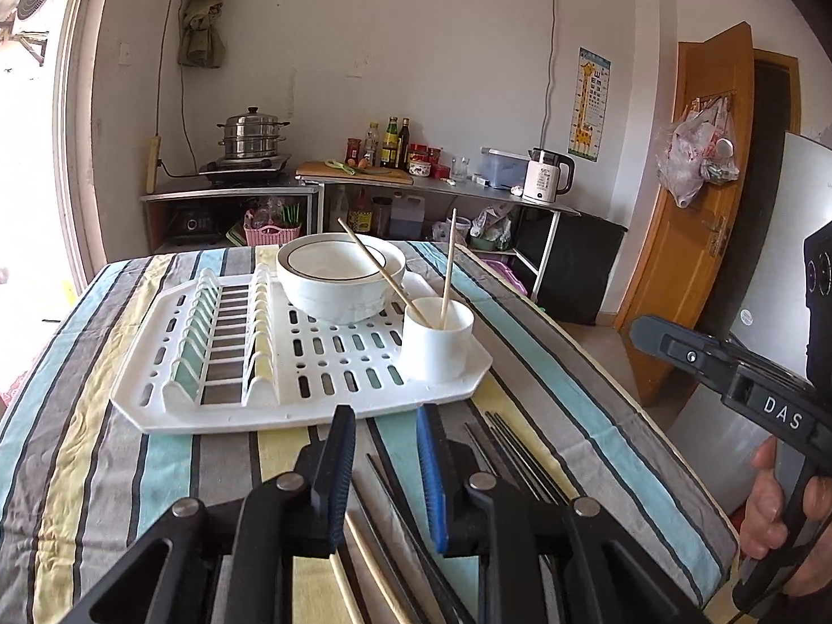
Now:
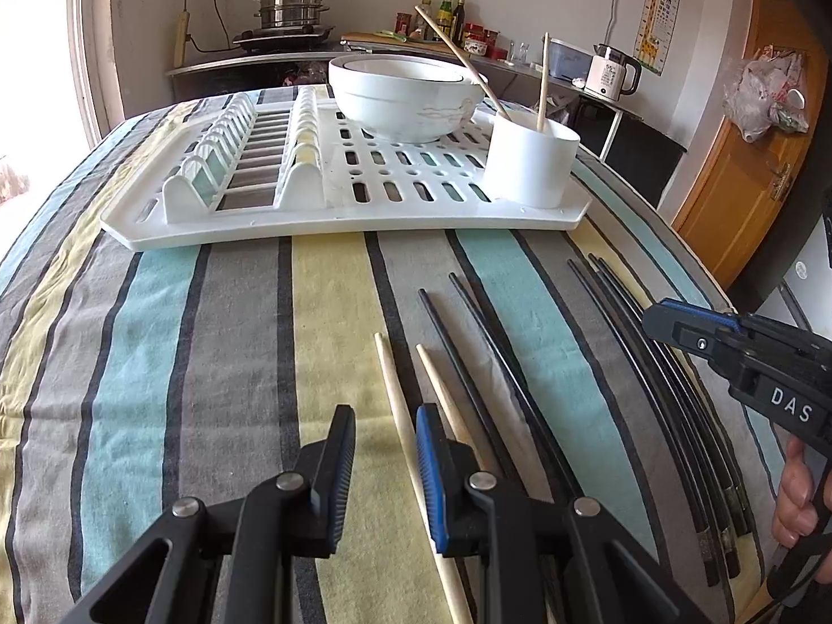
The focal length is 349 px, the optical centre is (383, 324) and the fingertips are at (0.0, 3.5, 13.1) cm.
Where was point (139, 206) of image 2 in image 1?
[139, 388]
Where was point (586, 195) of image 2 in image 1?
[489, 354]
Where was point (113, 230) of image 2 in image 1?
[123, 411]
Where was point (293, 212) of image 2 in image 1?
[256, 410]
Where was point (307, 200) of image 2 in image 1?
[266, 401]
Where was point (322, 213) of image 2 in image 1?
[277, 411]
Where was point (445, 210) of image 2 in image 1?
[366, 401]
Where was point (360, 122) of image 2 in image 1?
[304, 311]
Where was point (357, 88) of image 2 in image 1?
[298, 290]
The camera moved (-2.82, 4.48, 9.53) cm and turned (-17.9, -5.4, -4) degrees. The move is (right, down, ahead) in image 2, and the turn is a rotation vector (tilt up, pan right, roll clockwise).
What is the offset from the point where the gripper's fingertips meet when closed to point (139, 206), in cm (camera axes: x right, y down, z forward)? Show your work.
In image 1: (139, 388)
Lens distortion: too large to triangulate
Depth ≈ 19.8 cm
Right of the camera ≈ -17.9 cm
Down from the camera ≈ -8.6 cm
Offset = (right, down, depth) − fingertips = (-17.9, -8.6, 19.8) − (0.0, 3.5, 13.1) = (-17.9, -12.1, 6.7) cm
Between the fingers? no
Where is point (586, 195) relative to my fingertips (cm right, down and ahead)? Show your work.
In image 1: (489, 354)
Lens distortion: too large to triangulate
Depth ≈ 24.7 cm
Right of the camera ≈ 17.4 cm
Down from the camera ≈ -11.1 cm
Offset = (right, down, depth) − fingertips = (17.4, -11.1, 24.7) − (0.0, 3.5, 13.1) = (17.4, -14.6, 11.6) cm
Between the fingers? no
